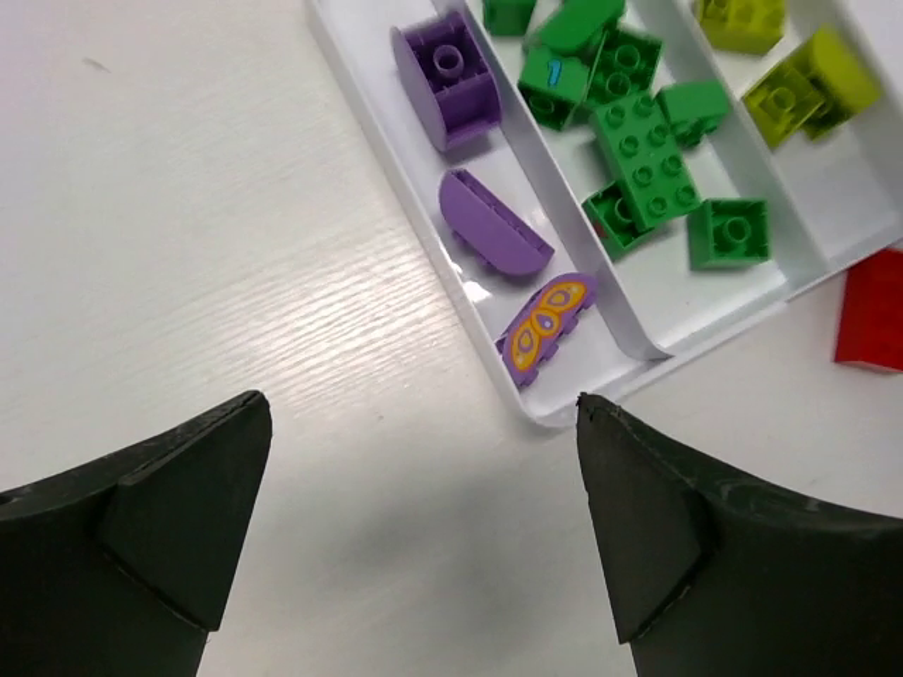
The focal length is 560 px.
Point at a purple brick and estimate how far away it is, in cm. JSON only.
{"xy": [528, 344], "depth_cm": 25.8}
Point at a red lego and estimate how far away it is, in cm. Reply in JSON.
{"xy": [869, 337], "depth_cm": 28.6}
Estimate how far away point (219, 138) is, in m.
0.292
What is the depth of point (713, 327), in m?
0.285
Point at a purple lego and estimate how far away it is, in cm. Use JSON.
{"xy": [443, 71], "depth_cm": 25.6}
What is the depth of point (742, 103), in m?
0.290
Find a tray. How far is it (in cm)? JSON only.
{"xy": [659, 313], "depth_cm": 29.4}
